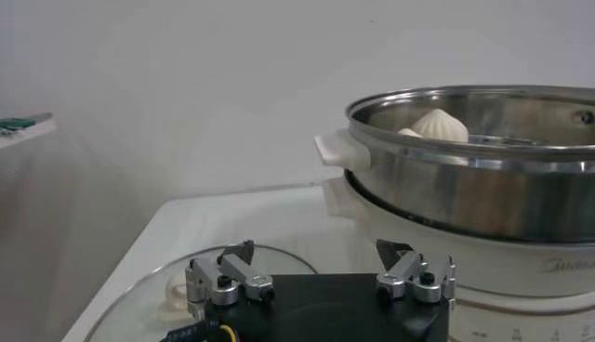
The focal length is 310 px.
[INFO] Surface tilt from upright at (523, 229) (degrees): 1 deg
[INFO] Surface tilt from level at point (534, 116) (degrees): 84 deg
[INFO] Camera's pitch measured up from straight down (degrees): 68 deg
